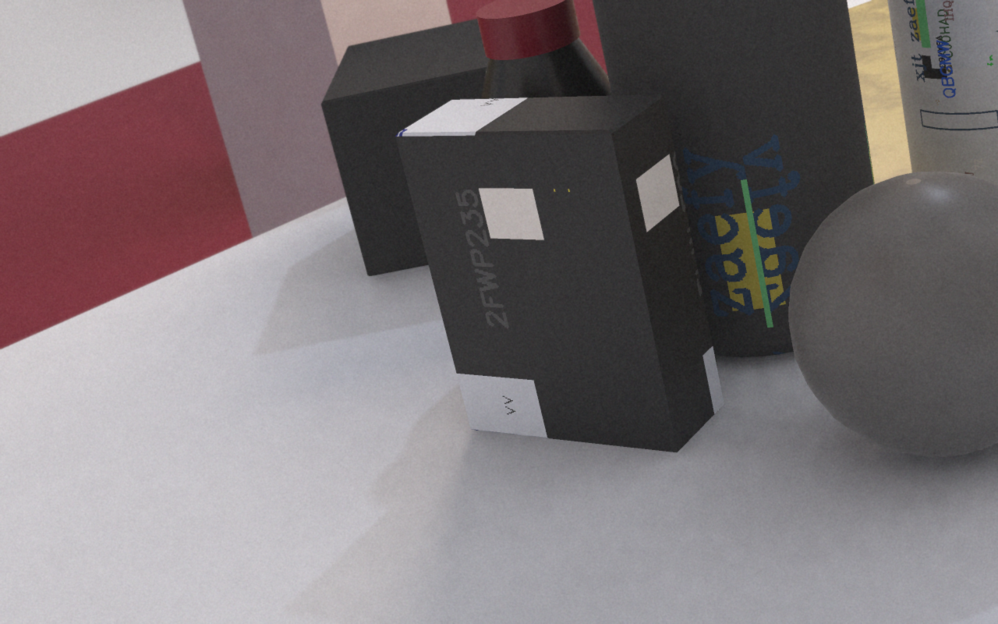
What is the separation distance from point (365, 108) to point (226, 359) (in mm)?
103

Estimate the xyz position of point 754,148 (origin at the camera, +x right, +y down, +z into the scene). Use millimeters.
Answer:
(71, -46, 497)

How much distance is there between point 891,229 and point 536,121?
0.336ft

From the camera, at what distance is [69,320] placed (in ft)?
2.29

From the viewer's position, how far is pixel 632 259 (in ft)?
1.53

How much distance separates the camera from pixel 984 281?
41.3cm

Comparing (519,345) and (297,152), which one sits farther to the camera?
(297,152)

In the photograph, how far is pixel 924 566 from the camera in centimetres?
41.1

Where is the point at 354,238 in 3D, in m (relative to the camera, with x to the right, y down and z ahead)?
(-0.058, -0.030, 0.713)

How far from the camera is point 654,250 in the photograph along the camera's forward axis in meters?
0.47

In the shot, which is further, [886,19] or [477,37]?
[886,19]

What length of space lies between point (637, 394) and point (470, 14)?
476.5cm

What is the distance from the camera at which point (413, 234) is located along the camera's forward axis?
65.8cm

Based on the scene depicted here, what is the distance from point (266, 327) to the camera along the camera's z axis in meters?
0.65

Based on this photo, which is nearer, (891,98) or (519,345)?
(519,345)

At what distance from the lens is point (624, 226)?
1.517 ft

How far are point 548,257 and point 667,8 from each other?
2.96 inches
